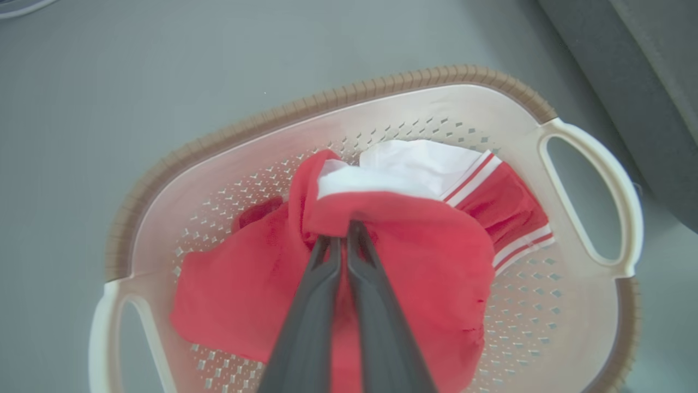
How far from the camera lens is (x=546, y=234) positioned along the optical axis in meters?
0.19

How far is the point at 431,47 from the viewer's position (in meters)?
0.35

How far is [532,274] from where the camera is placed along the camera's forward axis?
0.20 m

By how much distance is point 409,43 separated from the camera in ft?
1.24

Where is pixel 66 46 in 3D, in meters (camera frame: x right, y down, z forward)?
(-0.341, -0.192, 0.294)

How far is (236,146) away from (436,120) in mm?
146

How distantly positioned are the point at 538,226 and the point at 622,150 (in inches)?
8.88

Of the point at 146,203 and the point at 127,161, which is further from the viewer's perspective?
the point at 127,161

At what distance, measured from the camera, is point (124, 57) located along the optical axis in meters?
0.30

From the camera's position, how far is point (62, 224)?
0.27m

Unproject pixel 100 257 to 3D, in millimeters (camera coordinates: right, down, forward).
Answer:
(-264, 54, 270)

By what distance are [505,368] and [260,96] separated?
14.33 inches

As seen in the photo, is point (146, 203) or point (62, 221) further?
point (62, 221)

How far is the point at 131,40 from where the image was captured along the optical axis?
0.31m

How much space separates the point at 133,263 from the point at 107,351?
2.20 inches

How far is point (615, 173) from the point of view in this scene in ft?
0.43

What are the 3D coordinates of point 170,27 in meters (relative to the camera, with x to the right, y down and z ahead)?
(-0.225, -0.224, 0.321)

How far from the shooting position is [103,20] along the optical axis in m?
0.31

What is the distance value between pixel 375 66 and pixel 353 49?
3.8cm

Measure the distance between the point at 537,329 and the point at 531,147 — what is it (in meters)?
0.13

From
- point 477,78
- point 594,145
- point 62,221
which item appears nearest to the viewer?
point 594,145

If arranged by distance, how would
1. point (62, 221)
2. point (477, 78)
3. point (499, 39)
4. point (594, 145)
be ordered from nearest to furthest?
point (594, 145) < point (477, 78) < point (62, 221) < point (499, 39)

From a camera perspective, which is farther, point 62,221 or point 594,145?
point 62,221
